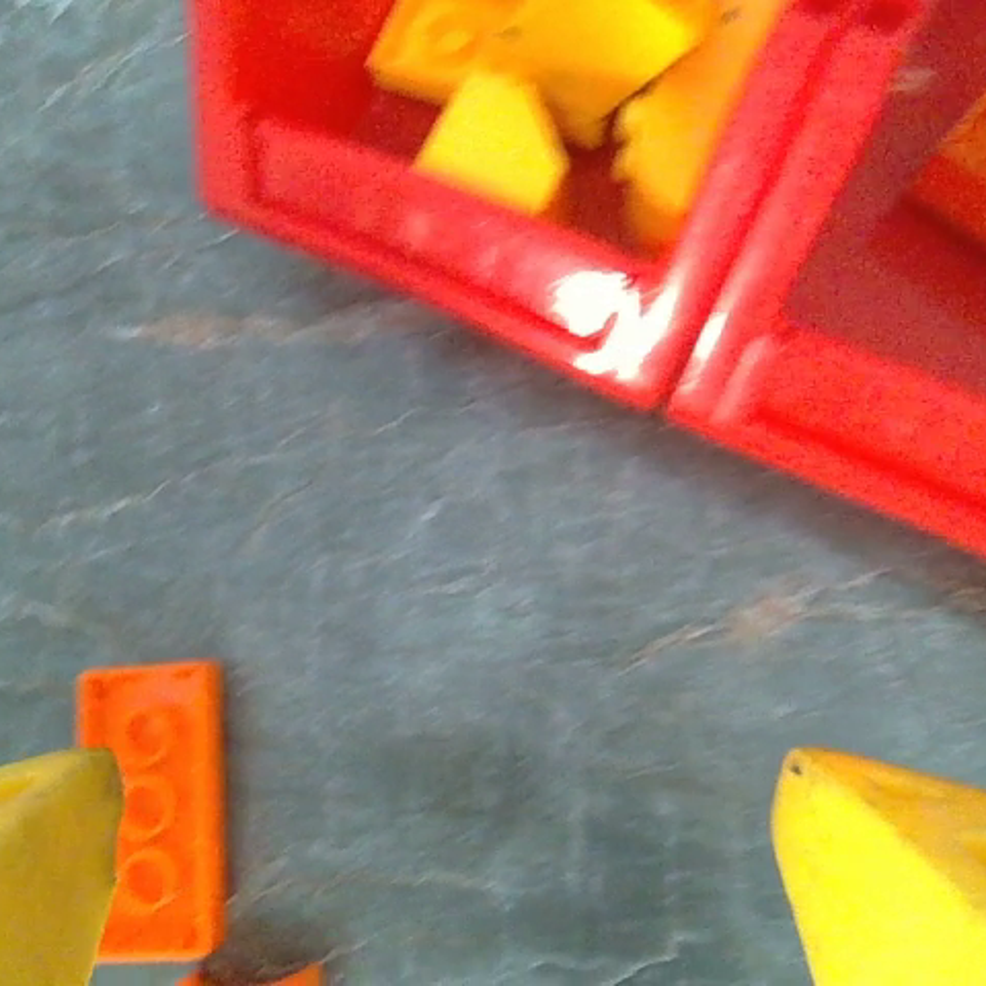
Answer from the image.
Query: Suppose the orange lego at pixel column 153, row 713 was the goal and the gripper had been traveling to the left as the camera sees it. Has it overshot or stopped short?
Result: stopped short
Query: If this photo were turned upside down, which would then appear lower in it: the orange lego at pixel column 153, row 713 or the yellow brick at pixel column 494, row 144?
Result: the yellow brick
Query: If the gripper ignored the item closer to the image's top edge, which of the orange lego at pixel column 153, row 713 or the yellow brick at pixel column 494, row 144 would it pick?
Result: the orange lego
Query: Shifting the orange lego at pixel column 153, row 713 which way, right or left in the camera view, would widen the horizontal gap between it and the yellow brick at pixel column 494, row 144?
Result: left
